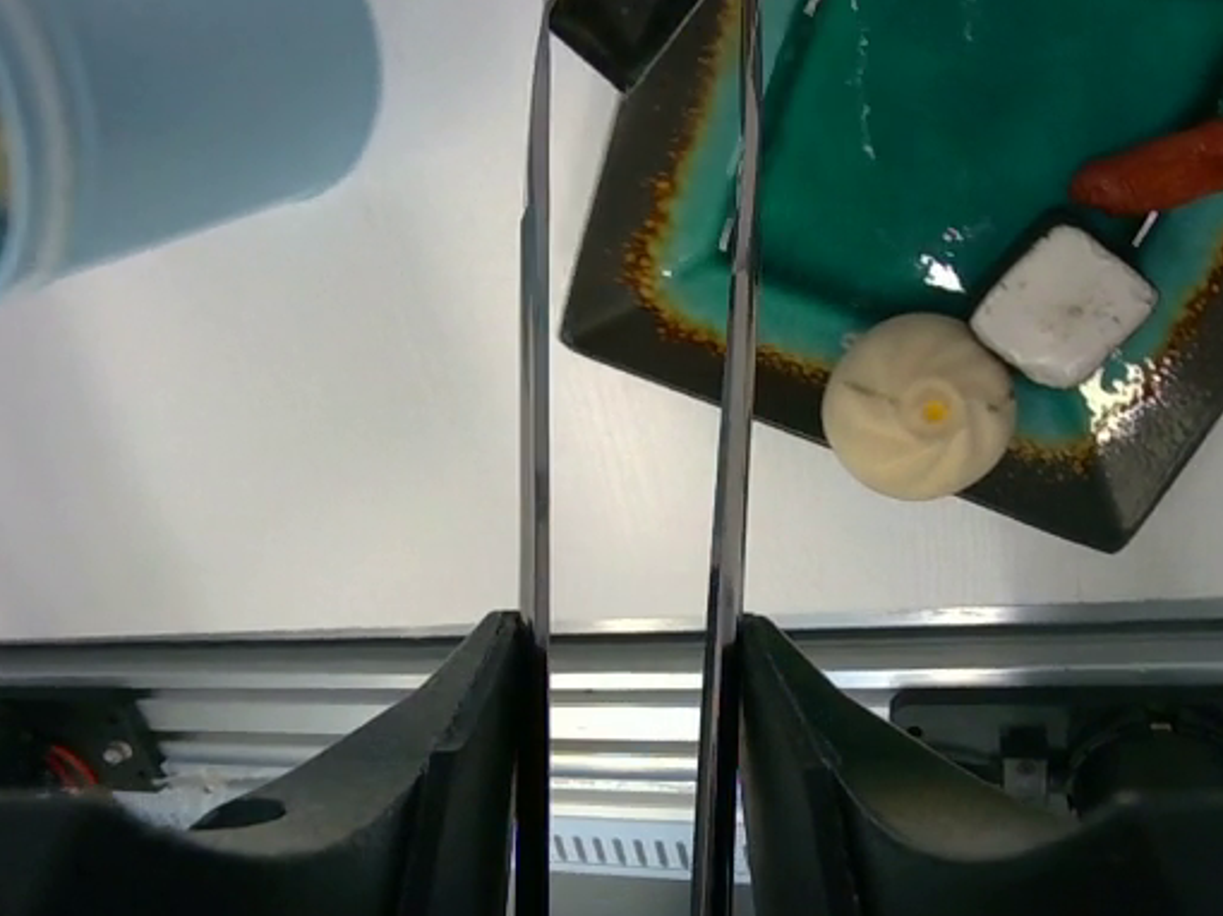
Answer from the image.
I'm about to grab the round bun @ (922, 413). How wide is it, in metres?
Roughly 0.054 metres

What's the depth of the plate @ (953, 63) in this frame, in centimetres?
Roughly 27.2 centimetres

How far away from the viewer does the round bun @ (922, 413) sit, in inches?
Roughly 11.1 inches

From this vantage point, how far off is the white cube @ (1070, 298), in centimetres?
Roughly 27.1 centimetres

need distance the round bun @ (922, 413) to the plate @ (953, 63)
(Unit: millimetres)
Roughly 102 millimetres

